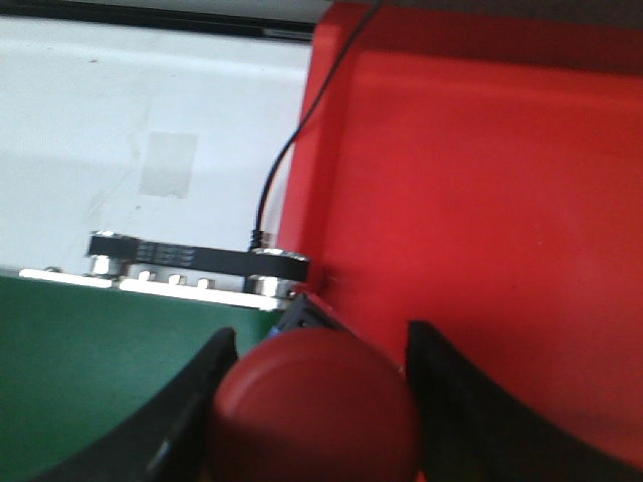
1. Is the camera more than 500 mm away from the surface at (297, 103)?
No.
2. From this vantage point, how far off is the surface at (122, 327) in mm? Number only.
218
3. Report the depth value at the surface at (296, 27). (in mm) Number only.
318
